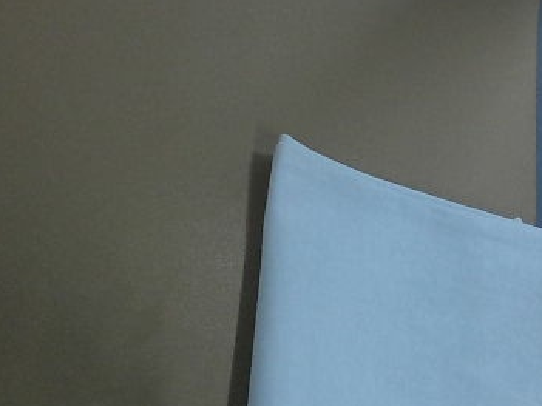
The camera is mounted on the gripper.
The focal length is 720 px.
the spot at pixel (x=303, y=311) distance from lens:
25 cm.
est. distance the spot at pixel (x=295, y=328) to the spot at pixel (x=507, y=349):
10 cm.
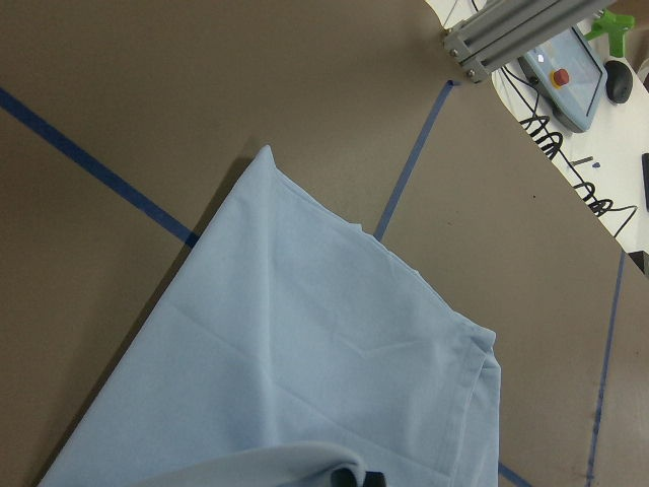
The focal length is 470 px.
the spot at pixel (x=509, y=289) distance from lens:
54 cm.
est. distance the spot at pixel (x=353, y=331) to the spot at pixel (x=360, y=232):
9 cm.
